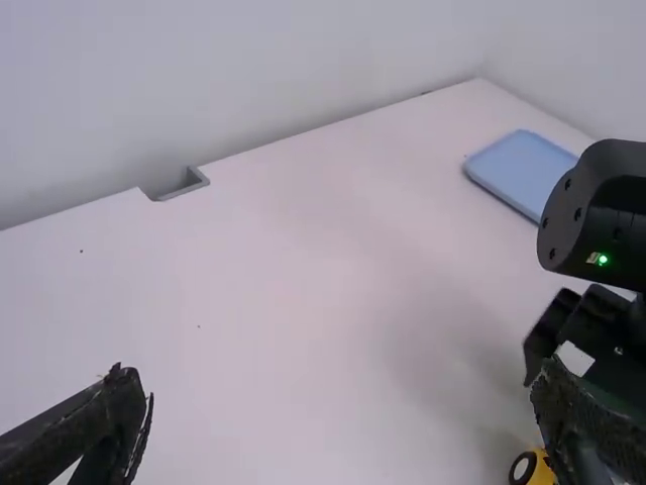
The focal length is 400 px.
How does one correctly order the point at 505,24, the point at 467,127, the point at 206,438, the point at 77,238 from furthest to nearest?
the point at 505,24 → the point at 467,127 → the point at 77,238 → the point at 206,438

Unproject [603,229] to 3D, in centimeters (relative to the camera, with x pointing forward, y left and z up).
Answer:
(18.2, -12.6, 0.8)

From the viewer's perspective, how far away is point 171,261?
1.119 ft

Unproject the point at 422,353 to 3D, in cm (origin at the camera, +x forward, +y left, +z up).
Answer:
(34.0, -7.8, -9.2)

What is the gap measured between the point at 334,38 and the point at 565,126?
0.575 m

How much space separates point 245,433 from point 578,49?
0.874 metres

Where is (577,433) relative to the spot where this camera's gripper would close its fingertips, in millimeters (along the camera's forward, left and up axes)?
(-16, -49, -3)

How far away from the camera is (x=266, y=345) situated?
0.309m

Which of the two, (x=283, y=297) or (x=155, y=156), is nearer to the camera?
(x=283, y=297)

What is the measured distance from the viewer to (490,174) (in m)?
0.585

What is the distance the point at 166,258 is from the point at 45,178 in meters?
0.129

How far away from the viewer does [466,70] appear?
0.846 metres

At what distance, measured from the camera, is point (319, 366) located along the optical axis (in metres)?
0.308

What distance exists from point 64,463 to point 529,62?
974mm

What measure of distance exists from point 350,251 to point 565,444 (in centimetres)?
32.6

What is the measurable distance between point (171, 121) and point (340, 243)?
0.213 m

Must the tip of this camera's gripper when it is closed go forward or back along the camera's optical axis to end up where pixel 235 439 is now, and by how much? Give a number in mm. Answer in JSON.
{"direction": "forward", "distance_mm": 162}

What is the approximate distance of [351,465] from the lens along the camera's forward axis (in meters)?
0.264

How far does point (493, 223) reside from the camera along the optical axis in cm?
50.4

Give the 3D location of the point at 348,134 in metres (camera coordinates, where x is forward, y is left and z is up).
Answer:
(0.570, -0.024, 0.161)

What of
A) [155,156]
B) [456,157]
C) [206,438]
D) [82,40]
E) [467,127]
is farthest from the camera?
[467,127]

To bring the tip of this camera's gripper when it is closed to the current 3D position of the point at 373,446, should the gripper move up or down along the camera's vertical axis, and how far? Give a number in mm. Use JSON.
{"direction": "down", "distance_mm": 106}

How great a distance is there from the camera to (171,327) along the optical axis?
299mm

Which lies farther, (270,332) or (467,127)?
(467,127)

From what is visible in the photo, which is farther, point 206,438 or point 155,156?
point 155,156

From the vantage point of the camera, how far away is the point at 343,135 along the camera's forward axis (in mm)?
563

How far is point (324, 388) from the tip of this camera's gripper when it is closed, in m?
0.214
